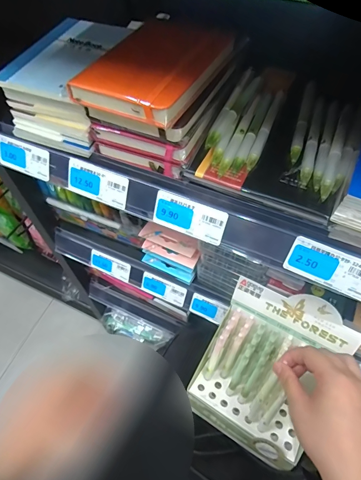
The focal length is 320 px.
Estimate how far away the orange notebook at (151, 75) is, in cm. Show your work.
Opposite edges: (68, 91), (234, 37)
Actual size ≈ 17.2 cm
Apparent size = sqrt((234 - 68)^2 + (91 - 37)^2) = 175 px
Distance from the camera = focal length * actual size / apparent size = 320 * 17.2 / 175 = 31.5 cm
